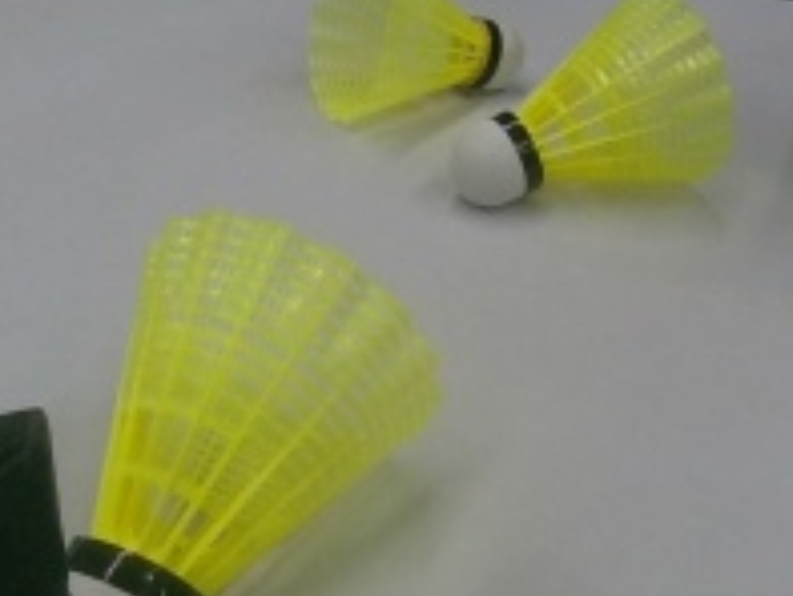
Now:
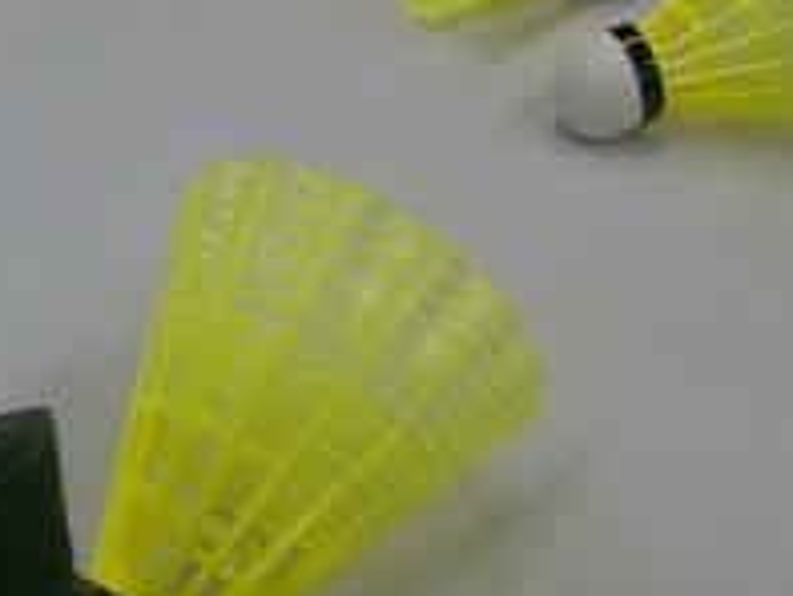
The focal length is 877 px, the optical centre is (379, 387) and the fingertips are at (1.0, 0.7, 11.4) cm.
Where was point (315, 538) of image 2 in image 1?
[266, 497]
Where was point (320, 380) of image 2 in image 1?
[261, 371]
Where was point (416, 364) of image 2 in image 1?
[335, 355]
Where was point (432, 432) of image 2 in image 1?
[352, 409]
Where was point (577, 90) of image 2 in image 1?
[470, 167]
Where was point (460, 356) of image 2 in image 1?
[369, 348]
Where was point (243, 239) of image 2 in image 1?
[197, 273]
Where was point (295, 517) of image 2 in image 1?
[248, 480]
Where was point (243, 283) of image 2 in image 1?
[199, 304]
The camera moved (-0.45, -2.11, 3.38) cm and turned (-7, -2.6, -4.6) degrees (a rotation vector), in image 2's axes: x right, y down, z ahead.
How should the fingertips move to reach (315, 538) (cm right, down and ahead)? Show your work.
In image 1: (266, 497)
Lens distortion: small
Without the rotation = (266, 497) rotated by (7, 2.6, 4.6) degrees = (303, 381)
Disparity in y = 381 − 538 = -157 px
Pixels from centre = 381 − 387 = -6 px
Depth = (focal length × move down − pixels from centre × move ahead) ÷ disparity = (877 × (-2.11) − (-6) × 3.38) ÷ (-157) = (-1850.47 − (-20.28)) ÷ (-157) = -1830.19 ÷ (-157) = 11.7 cm
Right of the camera = (x − centre x) × depth ÷ focal length = (315 − 379) × 11.7 ÷ 877 = -0.9 cm
Down from the camera = (y − centre y) × depth ÷ focal length = (538 − 387) × 11.7 ÷ 877 = 2.0 cm
From the fingertips = (right, down, depth) − fingertips = (-0.9, 2.0, 11.7) − (1.0, 0.7, 11.4) = (-1.9, 1.3, 0.3) cm
If I closed now, would that point be between the fingertips? maybe
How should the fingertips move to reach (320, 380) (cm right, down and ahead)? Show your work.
In image 1: (261, 371)
Lens distortion: small
Without the rotation = (261, 371) rotated by (7, 2.6, 4.6) degrees = (306, 256)
Disparity in y = 256 − 380 = -124 px
Pixels from centre = 256 − 387 = -131 px
Depth = (focal length × move down − pixels from centre × move ahead) ÷ disparity = (877 × (-2.11) − (-131) × 3.38) ÷ (-124) = (-1850.47 − (-442.78)) ÷ (-124) = -1407.69 ÷ (-124) = 11.4 cm
Right of the camera = (x − centre x) × depth ÷ focal length = (320 − 379) × 11.4 ÷ 877 = -0.8 cm
Down from the camera = (y − centre y) × depth ÷ focal length = (380 − 387) × 11.4 ÷ 877 = -0.1 cm
From the fingertips = (right, down, depth) − fingertips = (-0.8, -0.1, 11.4) − (1.0, 0.7, 11.4) = (-1.8, -0.8, 0.0) cm
If I closed now, would that point be between the fingertips? yes
